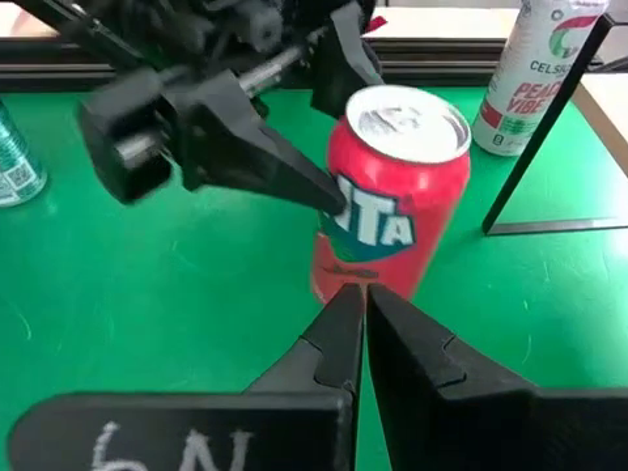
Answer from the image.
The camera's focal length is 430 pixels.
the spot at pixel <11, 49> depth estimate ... 0.443 meters
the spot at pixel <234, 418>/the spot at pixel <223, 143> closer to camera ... The spot at pixel <234, 418>
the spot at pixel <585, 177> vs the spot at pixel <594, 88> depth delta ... 0.167 meters
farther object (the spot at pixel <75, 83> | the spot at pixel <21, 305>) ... The spot at pixel <75, 83>
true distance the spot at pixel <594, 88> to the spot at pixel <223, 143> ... 0.202 meters
